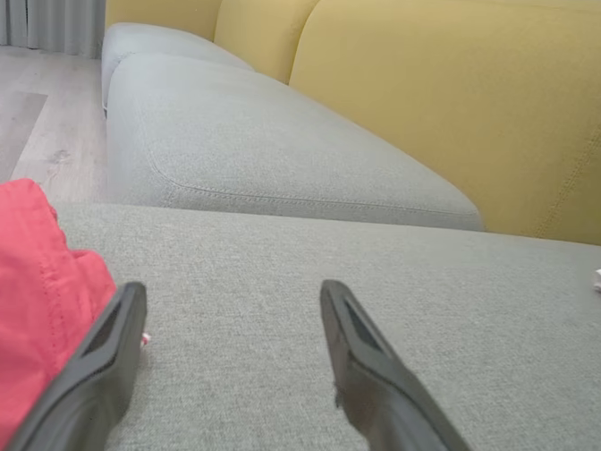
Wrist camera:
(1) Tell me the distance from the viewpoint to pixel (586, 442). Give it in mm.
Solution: 227 millimeters
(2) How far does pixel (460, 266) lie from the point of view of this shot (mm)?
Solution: 390 millimeters
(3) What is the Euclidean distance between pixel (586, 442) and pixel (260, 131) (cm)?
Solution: 60 centimeters
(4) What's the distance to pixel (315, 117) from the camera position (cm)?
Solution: 96 centimeters
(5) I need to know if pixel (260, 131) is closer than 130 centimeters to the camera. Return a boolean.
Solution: True
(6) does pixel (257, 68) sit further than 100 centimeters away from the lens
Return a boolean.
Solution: True
